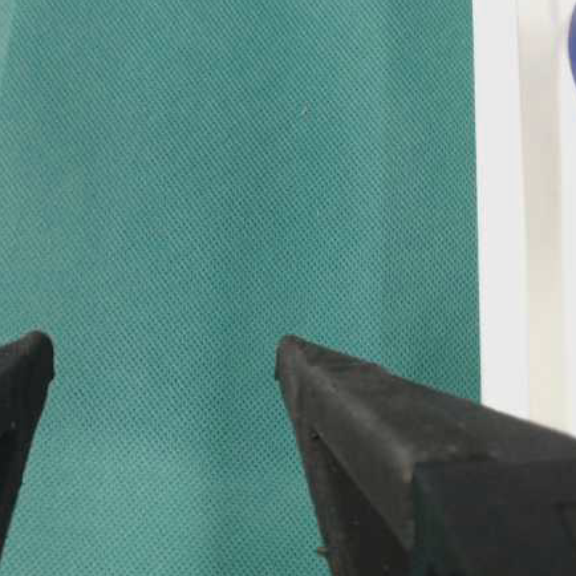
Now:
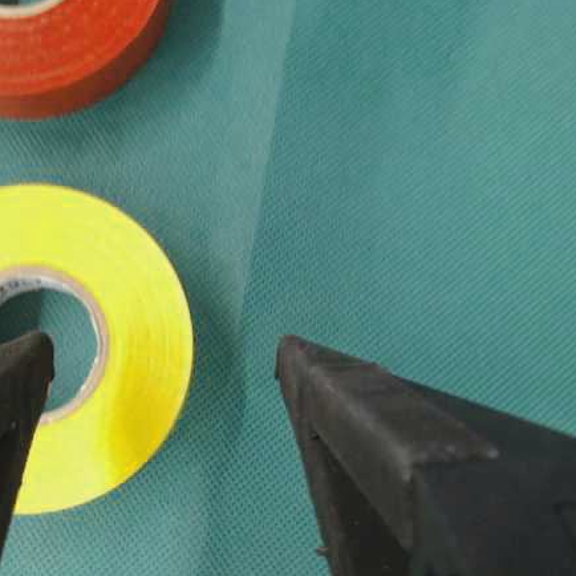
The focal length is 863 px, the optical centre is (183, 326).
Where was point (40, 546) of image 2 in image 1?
out of view
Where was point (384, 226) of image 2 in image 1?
[86, 276]
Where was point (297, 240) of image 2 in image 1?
[5, 290]
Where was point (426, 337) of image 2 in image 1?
[124, 378]
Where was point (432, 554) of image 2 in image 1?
on the gripper
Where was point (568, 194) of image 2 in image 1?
[252, 245]
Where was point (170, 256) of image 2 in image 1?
out of view
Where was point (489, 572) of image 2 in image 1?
on the gripper
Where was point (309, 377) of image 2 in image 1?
on the gripper
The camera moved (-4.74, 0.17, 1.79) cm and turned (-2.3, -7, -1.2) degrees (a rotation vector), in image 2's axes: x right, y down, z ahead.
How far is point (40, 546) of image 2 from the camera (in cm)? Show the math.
Same point in image 1: out of view, so can't triangulate
Depth by eye ≈ 20.8 cm
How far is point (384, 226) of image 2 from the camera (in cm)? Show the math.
Same point in image 1: (86, 276)
Lens distortion: small
With the camera's turn undone = (86, 276) rotated by (2.3, 7, 1.2) degrees = (193, 241)
Shift in x = 193 - 384 = -191 px
Pixels from centre = 193 - 183 = 10 px
Depth = (focal length * move right - pixels from centre * move ahead) / shift = (863 * (-4.74) - 10 * 1.79) / (-191) = (-4090.62 - 17.9) / (-191) = -4108.52 / (-191) = 21.5 cm
